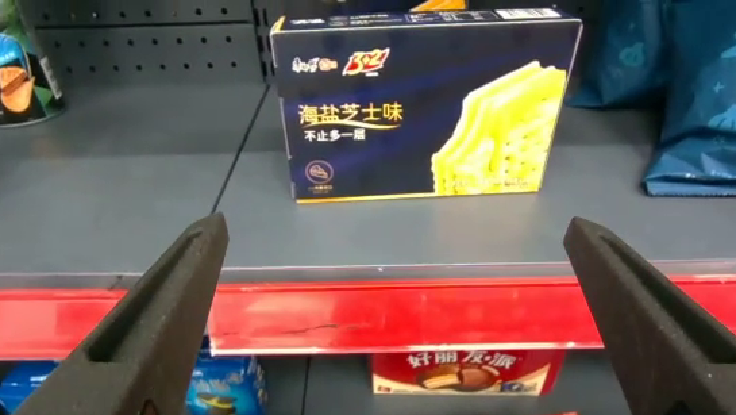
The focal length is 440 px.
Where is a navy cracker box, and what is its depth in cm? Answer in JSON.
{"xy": [424, 108], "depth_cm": 27.0}
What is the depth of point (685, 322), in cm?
8.8
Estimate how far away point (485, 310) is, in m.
0.248
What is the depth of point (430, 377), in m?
0.620
